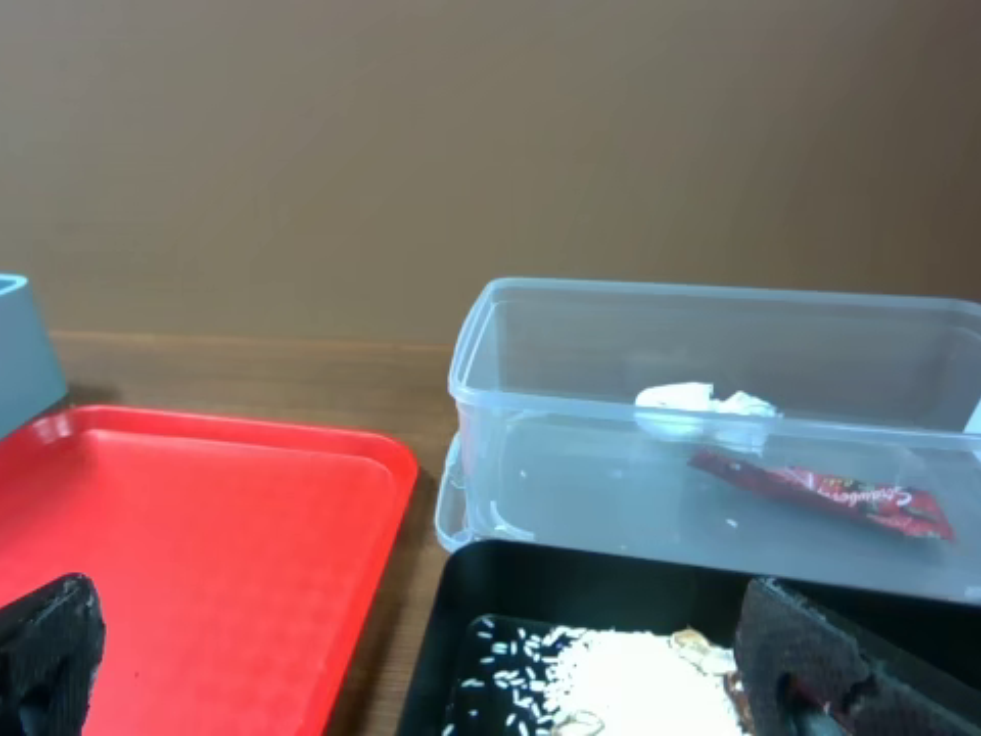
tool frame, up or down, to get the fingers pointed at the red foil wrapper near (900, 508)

down

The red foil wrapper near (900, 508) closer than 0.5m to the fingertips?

yep

